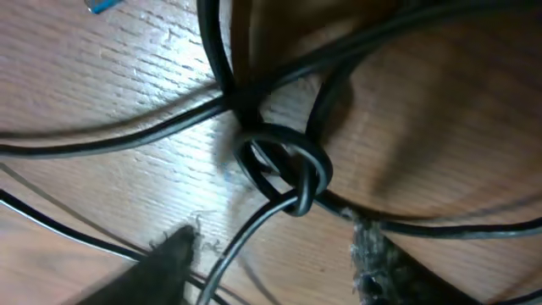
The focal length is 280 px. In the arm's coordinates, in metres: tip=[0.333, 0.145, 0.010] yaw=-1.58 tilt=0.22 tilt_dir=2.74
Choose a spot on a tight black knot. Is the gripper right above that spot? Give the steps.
Tight black knot: at (284, 173)
Going straight down, the gripper lands at: (270, 228)
Error right in the picture ≈ 0.005 m
Error up in the picture ≈ 0.021 m
Picture right, in the arm's axes = (cos(yaw), sin(yaw)) = (cos(-1.58), sin(-1.58)) = (-0.009, -1.000)
Picture up, in the arm's axes = (-sin(yaw), cos(yaw)) = (1.000, -0.009)
Move = error right · picture right + error up · picture up = 0.005 · (-0.009, -1.000) + 0.021 · (1.000, -0.009) = (0.021, -0.005) m
Goal = tip + move = (0.333, 0.145) + (0.021, -0.005) = (0.354, 0.140) m
Length of the move = √(0.021² + (-0.005)²) = 0.022 m
Lined up (within 0.02 m)? 0.022 ≥ 0.02, so no
